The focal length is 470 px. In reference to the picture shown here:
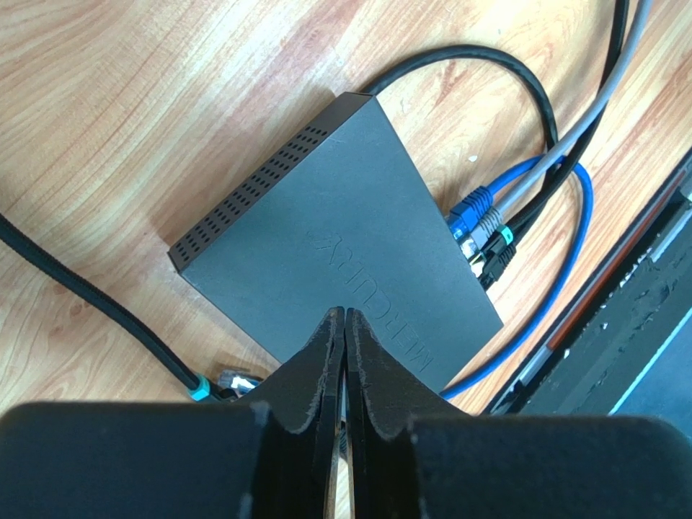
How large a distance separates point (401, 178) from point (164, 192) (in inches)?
3.81

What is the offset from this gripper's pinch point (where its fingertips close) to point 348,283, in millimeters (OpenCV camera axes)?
(2, -10, 56)

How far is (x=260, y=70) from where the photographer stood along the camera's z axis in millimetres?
187

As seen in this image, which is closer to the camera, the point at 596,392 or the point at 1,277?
the point at 1,277

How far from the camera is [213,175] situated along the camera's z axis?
0.192 meters

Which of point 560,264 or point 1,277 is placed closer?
point 1,277

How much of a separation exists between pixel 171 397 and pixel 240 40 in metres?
0.160

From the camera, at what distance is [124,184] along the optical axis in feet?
0.583

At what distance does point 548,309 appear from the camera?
1.100ft

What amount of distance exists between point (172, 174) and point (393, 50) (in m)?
0.111

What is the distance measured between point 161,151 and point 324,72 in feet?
0.247

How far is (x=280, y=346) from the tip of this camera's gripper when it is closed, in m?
0.059

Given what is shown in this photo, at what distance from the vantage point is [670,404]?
1.608 feet

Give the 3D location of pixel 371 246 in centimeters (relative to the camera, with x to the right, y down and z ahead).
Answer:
(1.1, -0.6, 20.4)

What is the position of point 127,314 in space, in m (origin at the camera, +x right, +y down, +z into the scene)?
(-0.089, 0.022, 0.190)

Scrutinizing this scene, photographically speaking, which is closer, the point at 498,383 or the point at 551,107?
the point at 551,107

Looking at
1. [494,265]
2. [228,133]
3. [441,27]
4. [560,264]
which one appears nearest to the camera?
[228,133]

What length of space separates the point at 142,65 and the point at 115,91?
1.3cm

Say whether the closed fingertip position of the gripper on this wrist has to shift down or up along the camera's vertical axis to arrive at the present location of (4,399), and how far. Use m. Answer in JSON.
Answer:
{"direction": "down", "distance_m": 0.035}

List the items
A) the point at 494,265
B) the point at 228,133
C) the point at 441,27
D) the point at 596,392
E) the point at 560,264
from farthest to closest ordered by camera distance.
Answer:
the point at 596,392, the point at 560,264, the point at 494,265, the point at 441,27, the point at 228,133

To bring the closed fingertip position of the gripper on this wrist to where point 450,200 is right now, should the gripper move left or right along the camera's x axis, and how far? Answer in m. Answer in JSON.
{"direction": "right", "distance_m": 0.058}

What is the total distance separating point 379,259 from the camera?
0.686 ft

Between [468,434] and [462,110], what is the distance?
0.231 metres

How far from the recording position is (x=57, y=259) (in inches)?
6.90

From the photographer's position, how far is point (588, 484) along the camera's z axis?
0.030m

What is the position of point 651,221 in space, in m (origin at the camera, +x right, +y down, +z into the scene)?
(0.241, -0.030, 0.365)

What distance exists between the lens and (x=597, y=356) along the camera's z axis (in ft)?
1.266
